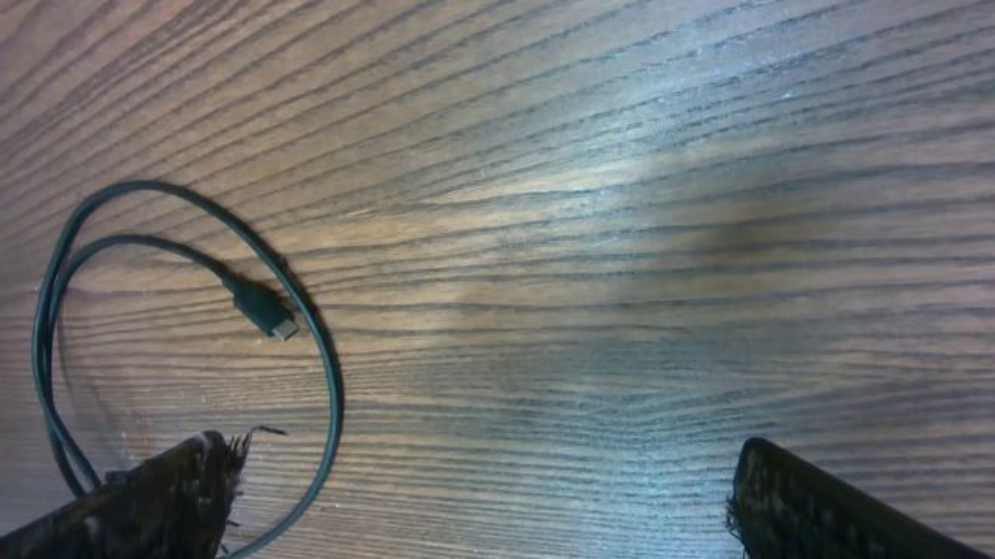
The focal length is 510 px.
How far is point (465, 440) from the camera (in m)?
0.186
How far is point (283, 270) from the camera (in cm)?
19.9
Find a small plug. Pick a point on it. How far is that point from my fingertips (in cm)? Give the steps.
Where the fingertips would meet: pixel (491, 462), depth ≈ 9.5 cm
Small plug: pixel (257, 300), depth ≈ 20.2 cm
Forward = object depth - fingertip depth = 20.2 - 9.5 = 10.7 cm
Right of the fingertips ≈ -9.4 cm
Down from the fingertips ≈ -2.5 cm
Total distance = √(forward² + right² + down²) = √(10.7² + (-9.4)² + (-2.5)²) = 14.5 cm
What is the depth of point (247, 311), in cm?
20.2
